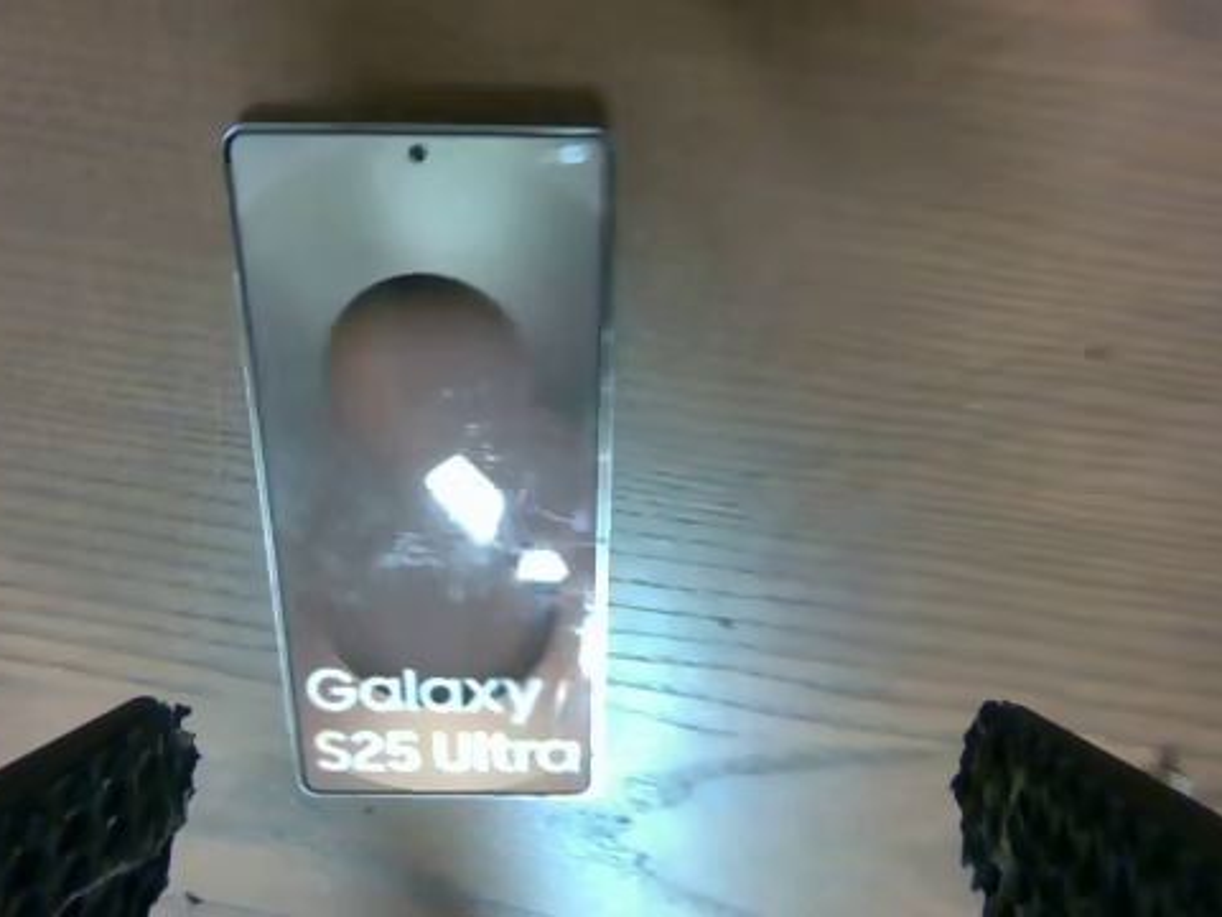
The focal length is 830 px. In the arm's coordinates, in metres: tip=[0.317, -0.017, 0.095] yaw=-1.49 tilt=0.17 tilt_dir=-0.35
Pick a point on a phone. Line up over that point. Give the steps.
Phone: at (436, 459)
Going straight down, the gripper lands at: (548, 483)
Error right in the image ≈ -0.025 m
Error up in the image ≈ 0.005 m
Image right, in the arm's axes = (cos(yaw), sin(yaw)) = (cos(-1.49), sin(-1.49)) = (0.081, -0.997)
Image up, in the arm's axes = (-sin(yaw), cos(yaw)) = (0.997, 0.081)
Move = error right * image right + error up * image up = -0.025 * (0.081, -0.997) + 0.005 * (0.997, 0.081) = (0.003, 0.025) m
Target = tip + move = (0.317, -0.017) + (0.003, 0.025) = (0.320, 0.008) m
Length of the move = sqrt(0.003^2 + 0.025^2) = 0.025 m
Lined up before the move (within 0.02 m)? 0.025 >= 0.02, so no
